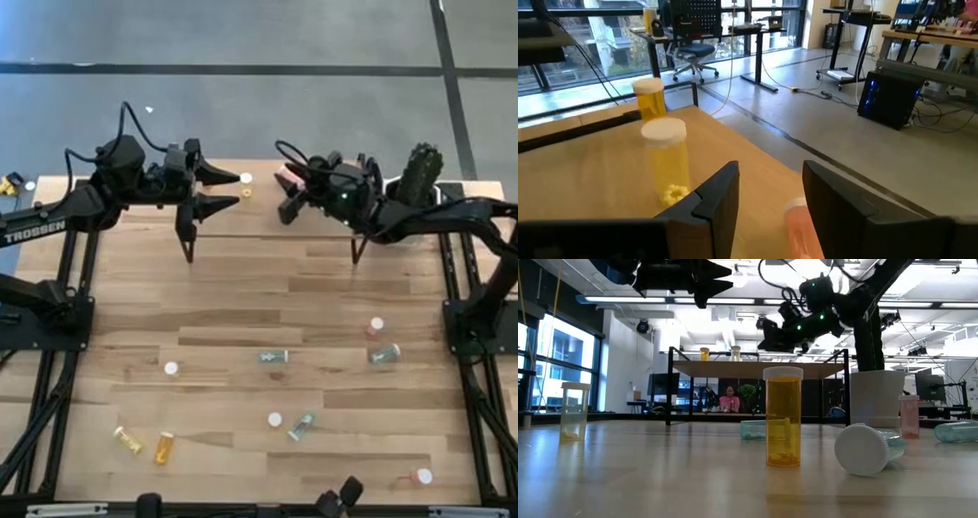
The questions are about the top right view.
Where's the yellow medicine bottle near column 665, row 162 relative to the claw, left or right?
Left, that's it.
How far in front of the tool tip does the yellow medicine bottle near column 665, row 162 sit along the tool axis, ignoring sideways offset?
I'd say 35 millimeters.
